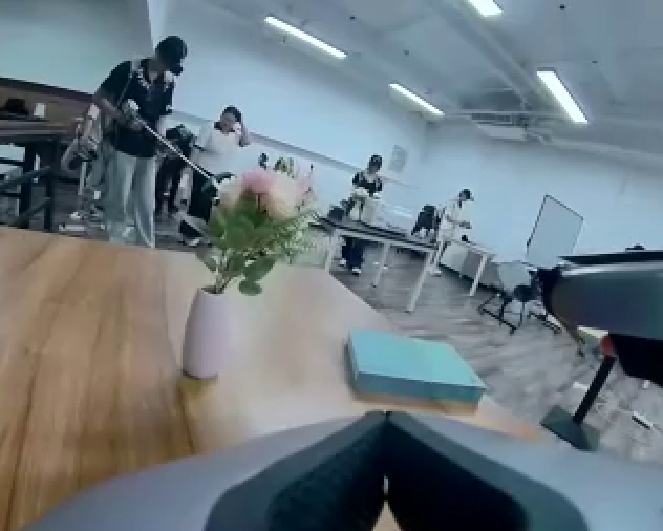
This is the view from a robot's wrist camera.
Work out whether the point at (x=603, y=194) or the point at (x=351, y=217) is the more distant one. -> The point at (x=603, y=194).
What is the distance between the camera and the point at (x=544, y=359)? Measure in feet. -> 8.6 feet.
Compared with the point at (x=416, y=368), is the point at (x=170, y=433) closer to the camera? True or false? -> True.
